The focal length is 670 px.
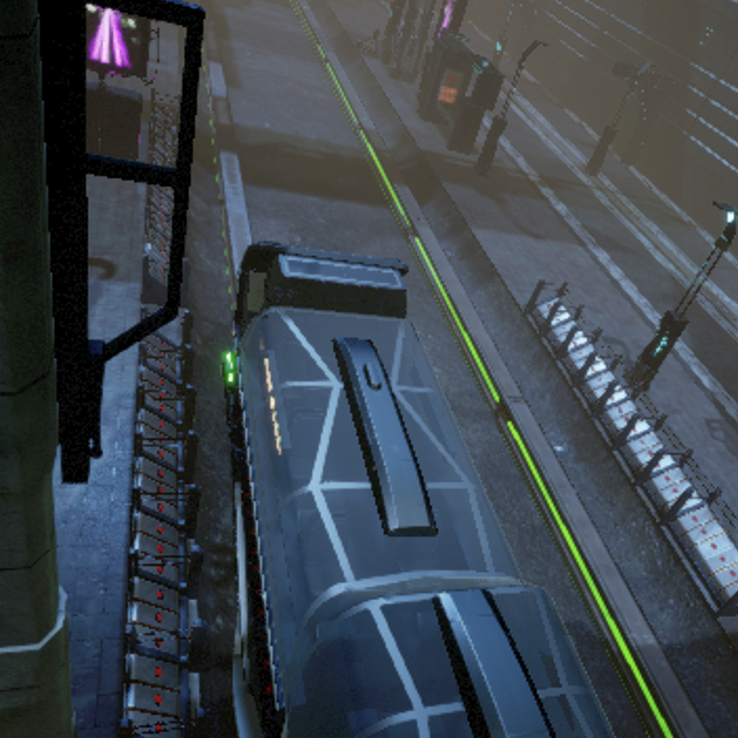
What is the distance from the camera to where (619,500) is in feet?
51.1

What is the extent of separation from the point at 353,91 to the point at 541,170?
35.0 ft

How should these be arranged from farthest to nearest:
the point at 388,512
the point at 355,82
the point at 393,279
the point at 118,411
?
1. the point at 355,82
2. the point at 118,411
3. the point at 393,279
4. the point at 388,512

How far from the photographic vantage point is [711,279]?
27510 mm

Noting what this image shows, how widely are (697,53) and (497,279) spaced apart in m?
21.8

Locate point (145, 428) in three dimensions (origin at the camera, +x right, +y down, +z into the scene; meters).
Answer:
(-3.90, 1.09, 12.35)

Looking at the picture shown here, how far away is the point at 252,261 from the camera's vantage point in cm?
1098

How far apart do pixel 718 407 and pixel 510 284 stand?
300 inches

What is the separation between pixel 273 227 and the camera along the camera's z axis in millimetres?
23345

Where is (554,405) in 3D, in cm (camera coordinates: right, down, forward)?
(524, 104, 1829)

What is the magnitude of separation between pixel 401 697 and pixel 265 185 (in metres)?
21.4

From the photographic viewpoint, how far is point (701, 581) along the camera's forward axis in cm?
1343

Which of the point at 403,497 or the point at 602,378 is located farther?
the point at 602,378

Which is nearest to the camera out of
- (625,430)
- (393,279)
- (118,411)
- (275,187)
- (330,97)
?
(393,279)

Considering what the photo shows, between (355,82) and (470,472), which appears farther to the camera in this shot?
(355,82)

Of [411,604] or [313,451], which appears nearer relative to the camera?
[411,604]

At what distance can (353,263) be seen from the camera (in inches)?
433

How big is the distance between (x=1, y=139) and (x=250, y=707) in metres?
7.15

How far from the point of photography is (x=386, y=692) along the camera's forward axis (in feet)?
24.7

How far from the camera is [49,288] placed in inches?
172

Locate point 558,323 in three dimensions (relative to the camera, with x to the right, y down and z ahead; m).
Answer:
(5.77, -1.33, 19.77)

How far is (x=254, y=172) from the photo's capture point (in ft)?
86.5

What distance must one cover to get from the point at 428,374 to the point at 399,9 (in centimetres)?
2789
